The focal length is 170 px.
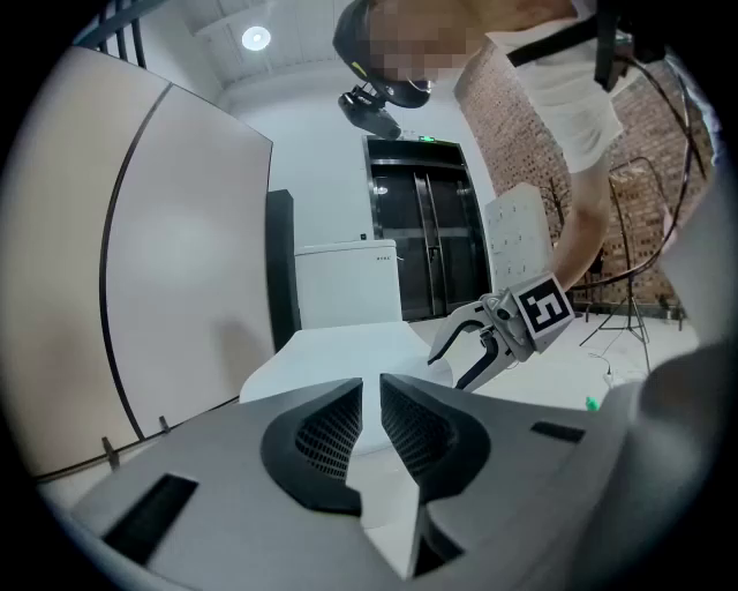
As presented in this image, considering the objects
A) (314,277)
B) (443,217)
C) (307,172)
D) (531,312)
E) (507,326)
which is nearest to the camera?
(531,312)

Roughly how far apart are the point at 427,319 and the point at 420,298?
347 millimetres

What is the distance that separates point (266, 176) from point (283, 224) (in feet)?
1.423

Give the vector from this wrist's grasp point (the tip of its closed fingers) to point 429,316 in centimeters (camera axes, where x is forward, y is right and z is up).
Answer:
(258.3, 93.4, -37.3)

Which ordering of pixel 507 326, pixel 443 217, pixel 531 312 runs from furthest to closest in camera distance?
pixel 443 217 > pixel 507 326 > pixel 531 312

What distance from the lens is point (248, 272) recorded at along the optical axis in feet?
2.978

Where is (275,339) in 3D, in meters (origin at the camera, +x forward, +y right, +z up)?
(1.030, -0.624, -0.325)

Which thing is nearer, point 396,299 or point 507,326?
point 507,326

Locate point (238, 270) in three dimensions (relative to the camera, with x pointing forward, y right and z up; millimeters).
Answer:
(844, -750, 111)

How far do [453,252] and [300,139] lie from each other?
3.345 meters

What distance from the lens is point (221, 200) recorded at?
2.396 ft

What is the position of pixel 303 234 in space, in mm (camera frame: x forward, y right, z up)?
(2401, -982, 814)

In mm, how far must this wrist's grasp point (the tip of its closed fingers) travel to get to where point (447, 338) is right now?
164

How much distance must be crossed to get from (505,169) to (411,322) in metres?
3.176

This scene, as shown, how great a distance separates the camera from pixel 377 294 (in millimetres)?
576

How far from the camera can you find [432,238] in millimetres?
2706

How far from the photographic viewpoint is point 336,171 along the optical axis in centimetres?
243.6

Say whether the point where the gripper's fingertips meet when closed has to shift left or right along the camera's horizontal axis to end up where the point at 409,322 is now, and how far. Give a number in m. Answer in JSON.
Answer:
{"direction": "right", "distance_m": 0.584}

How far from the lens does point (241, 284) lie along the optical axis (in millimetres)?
862

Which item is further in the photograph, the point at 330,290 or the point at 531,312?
the point at 330,290

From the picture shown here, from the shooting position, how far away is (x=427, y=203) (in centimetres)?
270.5

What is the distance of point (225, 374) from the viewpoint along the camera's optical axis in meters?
0.698

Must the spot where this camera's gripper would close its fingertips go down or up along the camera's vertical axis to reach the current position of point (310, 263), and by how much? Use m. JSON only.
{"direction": "up", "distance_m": 0.142}

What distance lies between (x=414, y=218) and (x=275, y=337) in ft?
8.498

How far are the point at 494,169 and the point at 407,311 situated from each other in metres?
3.160

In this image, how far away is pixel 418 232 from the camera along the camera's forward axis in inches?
105.78
